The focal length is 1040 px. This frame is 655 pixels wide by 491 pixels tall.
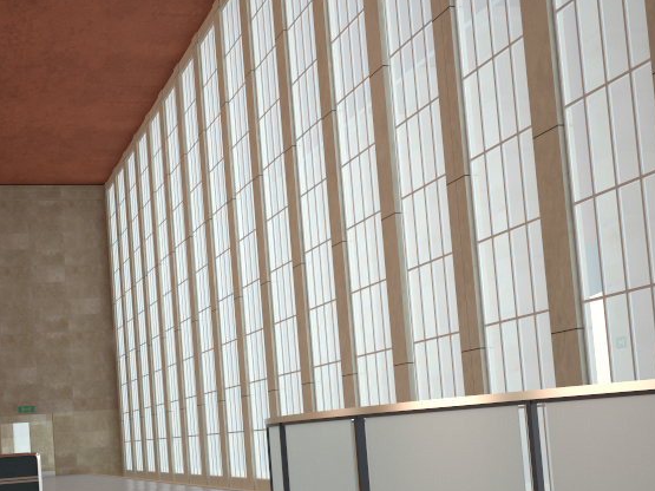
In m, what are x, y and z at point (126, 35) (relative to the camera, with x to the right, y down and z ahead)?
(-7.82, -8.11, 41.27)

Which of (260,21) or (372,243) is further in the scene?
(260,21)

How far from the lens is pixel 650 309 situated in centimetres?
1643

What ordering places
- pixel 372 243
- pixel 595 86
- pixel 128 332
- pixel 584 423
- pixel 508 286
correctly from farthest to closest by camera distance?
pixel 128 332 → pixel 372 243 → pixel 508 286 → pixel 595 86 → pixel 584 423

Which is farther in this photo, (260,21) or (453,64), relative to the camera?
(260,21)

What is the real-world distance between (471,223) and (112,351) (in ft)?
144

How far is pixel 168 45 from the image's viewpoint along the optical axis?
4266cm

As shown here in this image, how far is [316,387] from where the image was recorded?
1182 inches

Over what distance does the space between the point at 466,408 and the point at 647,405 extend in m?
1.73

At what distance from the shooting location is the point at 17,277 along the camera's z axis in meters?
60.6

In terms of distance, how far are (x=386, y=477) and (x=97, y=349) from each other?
173ft

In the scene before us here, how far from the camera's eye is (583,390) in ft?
29.7

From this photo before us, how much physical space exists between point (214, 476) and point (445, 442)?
32252 mm

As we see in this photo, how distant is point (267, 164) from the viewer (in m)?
34.0

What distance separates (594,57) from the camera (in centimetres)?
1788

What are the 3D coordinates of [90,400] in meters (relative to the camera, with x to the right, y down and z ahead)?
(-14.06, 9.15, 60.63)

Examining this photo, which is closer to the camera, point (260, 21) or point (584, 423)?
point (584, 423)

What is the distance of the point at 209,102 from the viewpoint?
40541 mm

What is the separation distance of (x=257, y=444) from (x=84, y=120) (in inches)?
876

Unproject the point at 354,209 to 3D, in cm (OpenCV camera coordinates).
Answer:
(68, -91, 2727)

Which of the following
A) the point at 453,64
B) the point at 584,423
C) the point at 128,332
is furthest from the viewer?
the point at 128,332

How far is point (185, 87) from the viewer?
1734 inches

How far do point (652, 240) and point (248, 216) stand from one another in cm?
2108
